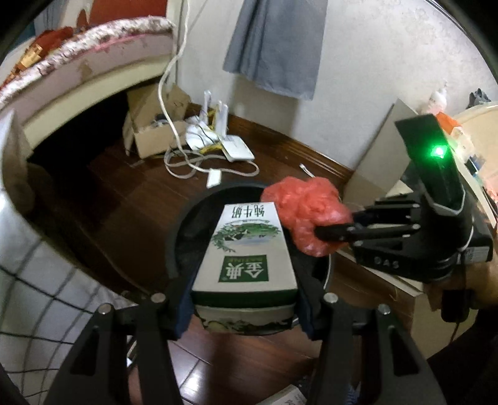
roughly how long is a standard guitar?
a full-size guitar is about 1 metre long.

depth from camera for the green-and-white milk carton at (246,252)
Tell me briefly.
Somewhere near 11.3 centimetres.

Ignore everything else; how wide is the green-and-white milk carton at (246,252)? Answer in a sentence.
It measures about 5.1 centimetres.

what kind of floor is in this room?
dark, shiny brown flooring

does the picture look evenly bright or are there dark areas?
dark areas, especially under the bed

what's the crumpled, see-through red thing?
a red plastic bag

